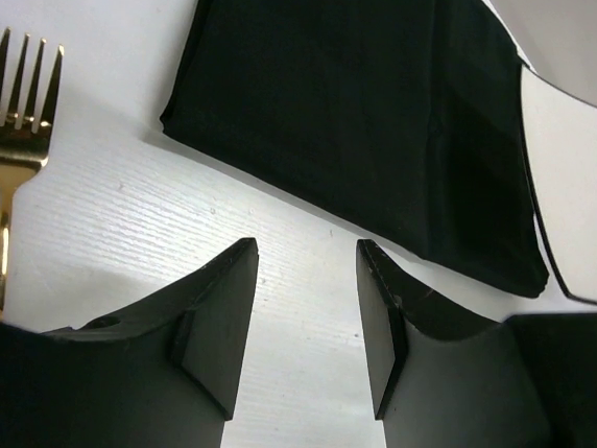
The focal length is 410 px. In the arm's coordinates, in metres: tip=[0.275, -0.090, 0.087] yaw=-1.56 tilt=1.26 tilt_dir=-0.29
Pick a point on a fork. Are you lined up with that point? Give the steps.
Fork: at (20, 137)
Spot straight below the gripper: (203, 266)
Error right in the image ≈ -0.086 m
Error up in the image ≈ 0.046 m
Image right, in the arm's axes = (cos(yaw), sin(yaw)) = (cos(-1.56), sin(-1.56)) = (0.011, -1.000)
Image up, in the arm's axes = (-sin(yaw), cos(yaw)) = (1.000, 0.011)
Move = error right × image right + error up × image up = -0.086 × (0.011, -1.000) + 0.046 × (1.000, 0.011) = (0.045, 0.087) m
Target = tip + move = (0.275, -0.090) + (0.045, 0.087) = (0.320, -0.003) m
Length of the move = √(0.045² + 0.087²) = 0.098 m
Lined up (within 0.02 m)? 0.098 ≥ 0.02, so no
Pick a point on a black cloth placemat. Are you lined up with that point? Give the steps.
Black cloth placemat: at (350, 74)
Spot straight below the gripper: (203, 266)
Error right in the image ≈ 0.094 m
Error up in the image ≈ 0.142 m
Image right, in the arm's axes = (cos(yaw), sin(yaw)) = (cos(-1.56), sin(-1.56)) = (0.011, -1.000)
Image up, in the arm's axes = (-sin(yaw), cos(yaw)) = (1.000, 0.011)
Move = error right × image right + error up × image up = 0.094 × (0.011, -1.000) + 0.142 × (1.000, 0.011) = (0.143, -0.092) m
Target = tip + move = (0.275, -0.090) + (0.143, -0.092) = (0.418, -0.182) m
Length of the move = √(0.143² + (-0.092)²) = 0.170 m
Lined up (within 0.02 m)? 0.170 ≥ 0.02, so no
